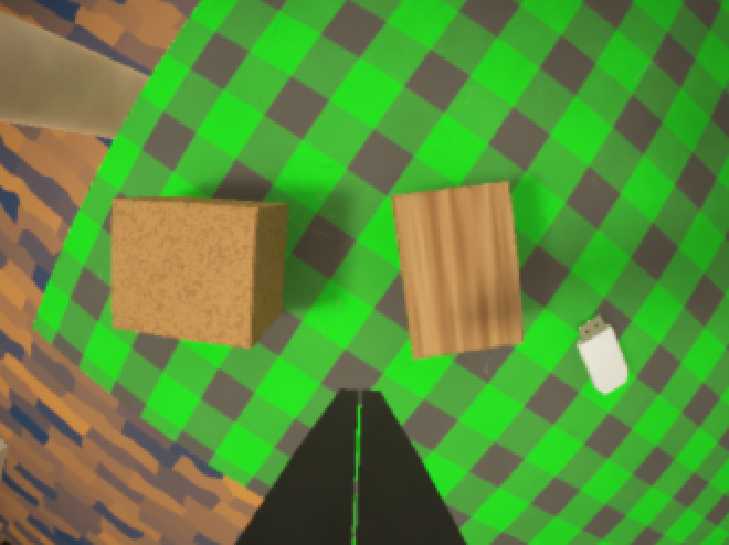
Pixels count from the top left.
Looking through the camera, the plug @ [601, 354] is about 0.220 metres away.
The distance from the box @ [197, 268] to the surface at [100, 453] is 1.162 metres.
Between the box @ [197, 268] and the surface at [643, 292], the one that lies farther from the camera is the surface at [643, 292].
The depth of the surface at [677, 287] is 0.221 metres.
The direct distance between the block @ [458, 268] and the plug @ [601, 354] works out to 0.106 metres.
Along the optical axis, the surface at [100, 453] is offset behind the surface at [109, 164] by 0.807 metres.
